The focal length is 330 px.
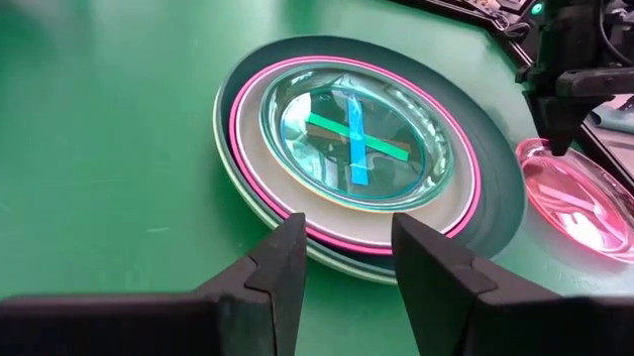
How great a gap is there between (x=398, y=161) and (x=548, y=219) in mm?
182

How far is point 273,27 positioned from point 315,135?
0.21 meters

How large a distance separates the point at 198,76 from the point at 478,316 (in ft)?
0.99

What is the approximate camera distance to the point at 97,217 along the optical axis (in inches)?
7.67

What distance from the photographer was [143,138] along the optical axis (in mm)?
240

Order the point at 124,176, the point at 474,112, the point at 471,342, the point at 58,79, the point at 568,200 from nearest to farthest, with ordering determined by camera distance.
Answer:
1. the point at 471,342
2. the point at 124,176
3. the point at 58,79
4. the point at 474,112
5. the point at 568,200

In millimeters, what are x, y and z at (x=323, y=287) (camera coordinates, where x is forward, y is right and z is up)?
(208, 4, -70)

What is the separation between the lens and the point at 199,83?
0.969 ft

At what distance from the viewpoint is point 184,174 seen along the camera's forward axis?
0.756ft

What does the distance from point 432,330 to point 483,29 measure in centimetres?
68.0

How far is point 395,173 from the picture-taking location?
0.804ft

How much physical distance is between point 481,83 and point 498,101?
0.04 metres

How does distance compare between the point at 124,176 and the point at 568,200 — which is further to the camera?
the point at 568,200

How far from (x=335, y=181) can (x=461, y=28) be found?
0.51m

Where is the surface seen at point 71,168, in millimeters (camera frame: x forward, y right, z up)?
(209, -159, 6)

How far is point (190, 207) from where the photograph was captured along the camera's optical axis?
0.709 ft

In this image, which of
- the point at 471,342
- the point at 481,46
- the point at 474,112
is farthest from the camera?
the point at 481,46

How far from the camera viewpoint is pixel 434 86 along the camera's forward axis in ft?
1.03

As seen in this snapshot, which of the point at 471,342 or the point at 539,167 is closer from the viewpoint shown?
the point at 471,342

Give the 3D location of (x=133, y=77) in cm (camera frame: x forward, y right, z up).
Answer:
(27.7, -15.6, 8.6)

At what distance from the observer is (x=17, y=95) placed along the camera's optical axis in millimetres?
233

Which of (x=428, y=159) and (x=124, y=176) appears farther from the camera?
(x=428, y=159)

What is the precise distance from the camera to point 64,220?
0.19 metres
